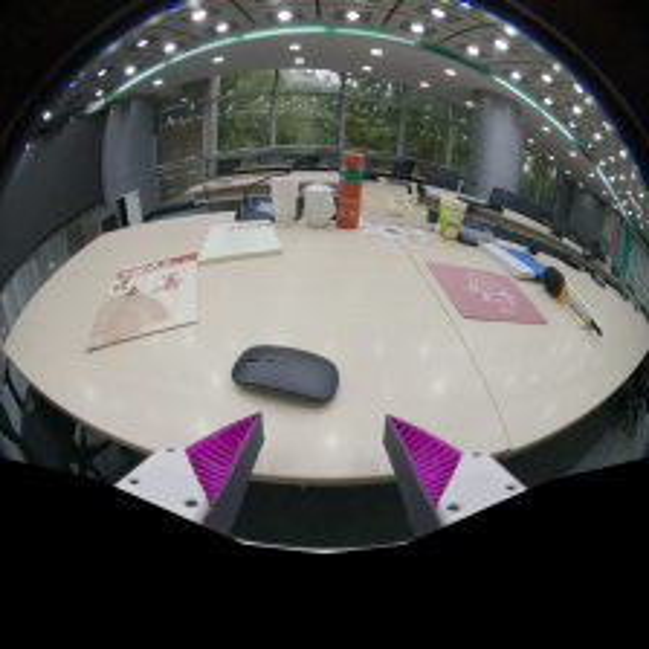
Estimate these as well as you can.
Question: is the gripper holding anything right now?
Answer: no, it's empty

Question: What depth does the camera see the orange-red container located at <349, 192> at? Measure in metres.
Answer: Approximately 0.617 metres.

Question: Distance of the large pale round table located at <378, 343> relative to the pink mat located at <488, 291>? Measure in metres.
Answer: They're about 0.325 metres apart.

Question: Tell me if the large pale round table located at <378, 343> is nearer to the camera than 0.67 metres.
Answer: Yes

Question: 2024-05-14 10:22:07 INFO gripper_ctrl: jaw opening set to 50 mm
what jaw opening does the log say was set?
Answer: 50 mm

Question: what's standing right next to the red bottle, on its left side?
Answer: a white mug

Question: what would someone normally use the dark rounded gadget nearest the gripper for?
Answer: moving a computer cursor

